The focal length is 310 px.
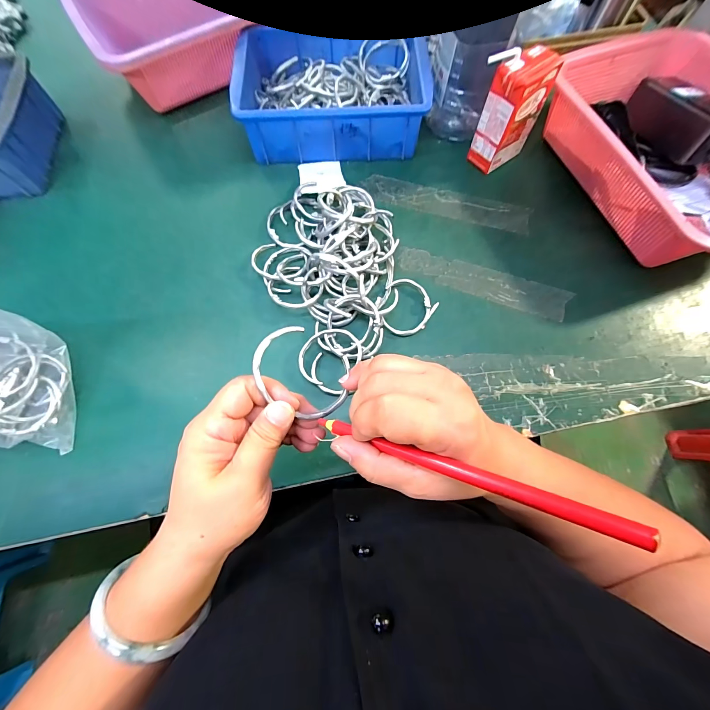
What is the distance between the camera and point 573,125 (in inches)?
14.84

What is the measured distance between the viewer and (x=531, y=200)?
40.9 cm

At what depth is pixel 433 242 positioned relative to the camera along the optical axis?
0.390 metres

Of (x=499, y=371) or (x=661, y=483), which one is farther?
(x=661, y=483)

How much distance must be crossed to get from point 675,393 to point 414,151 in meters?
0.423

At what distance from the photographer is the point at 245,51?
0.396m

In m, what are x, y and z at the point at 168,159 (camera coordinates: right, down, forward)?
(-0.266, -0.280, 0.444)

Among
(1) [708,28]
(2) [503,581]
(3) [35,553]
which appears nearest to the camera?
(2) [503,581]

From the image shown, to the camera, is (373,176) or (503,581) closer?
(503,581)

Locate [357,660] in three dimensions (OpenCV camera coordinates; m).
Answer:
(0.001, 0.136, 0.138)

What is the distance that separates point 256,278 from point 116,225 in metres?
0.205

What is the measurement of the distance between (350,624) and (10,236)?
582mm

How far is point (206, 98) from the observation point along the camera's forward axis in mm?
474

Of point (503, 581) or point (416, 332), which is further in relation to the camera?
point (416, 332)

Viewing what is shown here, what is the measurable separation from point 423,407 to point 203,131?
548 mm

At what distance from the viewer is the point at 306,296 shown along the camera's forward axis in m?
0.343

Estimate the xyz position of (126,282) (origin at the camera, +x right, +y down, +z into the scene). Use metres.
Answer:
(-0.279, -0.088, 0.379)

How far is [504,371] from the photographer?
33.6 cm

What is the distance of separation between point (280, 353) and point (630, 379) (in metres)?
0.379

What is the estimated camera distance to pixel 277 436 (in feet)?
0.630

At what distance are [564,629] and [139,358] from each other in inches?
16.20

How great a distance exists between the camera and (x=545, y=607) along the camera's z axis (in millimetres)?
156

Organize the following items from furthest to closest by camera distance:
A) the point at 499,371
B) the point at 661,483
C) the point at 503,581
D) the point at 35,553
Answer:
the point at 661,483 → the point at 35,553 → the point at 499,371 → the point at 503,581
